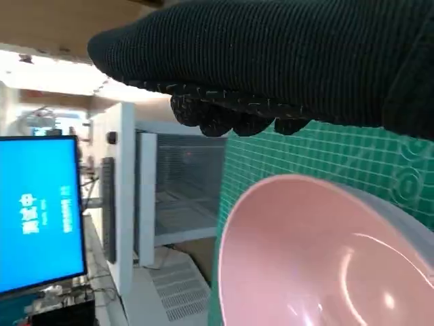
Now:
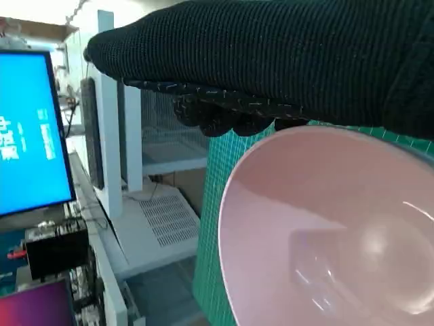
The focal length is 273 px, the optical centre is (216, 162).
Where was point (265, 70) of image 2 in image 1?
on the gripper
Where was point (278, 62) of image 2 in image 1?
on the gripper
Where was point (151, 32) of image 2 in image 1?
on the gripper
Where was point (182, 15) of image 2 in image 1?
on the gripper
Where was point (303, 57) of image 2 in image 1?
on the gripper
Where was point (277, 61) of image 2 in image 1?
on the gripper
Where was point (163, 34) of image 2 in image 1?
on the gripper
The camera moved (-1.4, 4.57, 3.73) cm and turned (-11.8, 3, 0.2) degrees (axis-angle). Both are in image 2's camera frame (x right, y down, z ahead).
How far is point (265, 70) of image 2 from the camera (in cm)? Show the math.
Match in image 1: it moves with the camera, so can't triangulate
Estimated depth: about 6.3 cm
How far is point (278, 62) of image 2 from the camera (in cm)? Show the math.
Match in image 1: it moves with the camera, so can't triangulate
Estimated depth: about 6.1 cm
